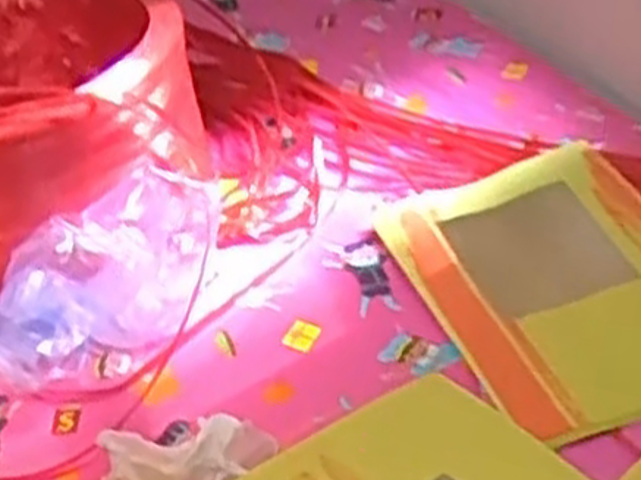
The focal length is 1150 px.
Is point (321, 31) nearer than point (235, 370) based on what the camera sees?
No

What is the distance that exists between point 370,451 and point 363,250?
25.1cm

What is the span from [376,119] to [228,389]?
29.1 cm

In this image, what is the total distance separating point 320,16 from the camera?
105.9cm

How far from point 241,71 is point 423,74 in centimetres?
14.5

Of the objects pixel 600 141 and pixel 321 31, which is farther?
pixel 321 31

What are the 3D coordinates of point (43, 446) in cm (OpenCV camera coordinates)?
(-15.4, 11.5, 63.9)

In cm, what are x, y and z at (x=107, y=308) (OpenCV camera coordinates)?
(-12.5, 4.1, 68.4)

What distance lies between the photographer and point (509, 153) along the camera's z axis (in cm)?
81.1

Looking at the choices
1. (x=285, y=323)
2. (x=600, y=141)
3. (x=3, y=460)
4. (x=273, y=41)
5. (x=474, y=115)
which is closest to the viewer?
(x=3, y=460)

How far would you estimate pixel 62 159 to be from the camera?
0.736 meters

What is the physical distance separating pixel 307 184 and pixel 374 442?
13.77 inches

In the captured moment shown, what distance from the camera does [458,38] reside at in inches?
38.58

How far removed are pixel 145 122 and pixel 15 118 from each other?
8.3cm

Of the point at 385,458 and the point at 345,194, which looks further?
the point at 345,194

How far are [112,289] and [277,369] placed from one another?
0.357ft

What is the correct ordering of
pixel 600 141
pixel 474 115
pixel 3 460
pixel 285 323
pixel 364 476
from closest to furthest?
1. pixel 364 476
2. pixel 3 460
3. pixel 285 323
4. pixel 600 141
5. pixel 474 115

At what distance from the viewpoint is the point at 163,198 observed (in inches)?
29.81

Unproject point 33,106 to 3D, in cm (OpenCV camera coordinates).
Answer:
(-17.0, -7.8, 69.3)

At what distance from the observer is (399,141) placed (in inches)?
33.12

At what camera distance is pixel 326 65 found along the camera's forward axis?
3.280 feet

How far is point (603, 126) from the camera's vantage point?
0.805m

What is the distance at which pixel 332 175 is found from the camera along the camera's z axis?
823mm
